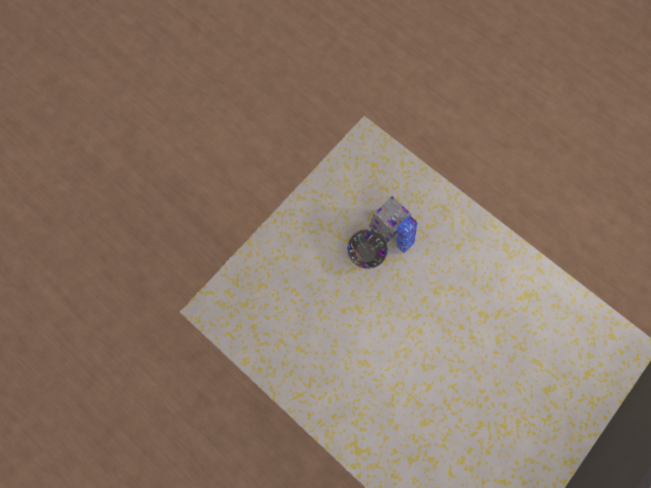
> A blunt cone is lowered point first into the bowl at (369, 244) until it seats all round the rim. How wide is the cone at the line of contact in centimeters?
Approximately 10 cm
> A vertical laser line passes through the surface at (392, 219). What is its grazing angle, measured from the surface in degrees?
Approximately 90°
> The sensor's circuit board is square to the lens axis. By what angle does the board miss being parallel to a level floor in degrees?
Approximately 13°
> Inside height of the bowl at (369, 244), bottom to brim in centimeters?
Approximately 5 cm
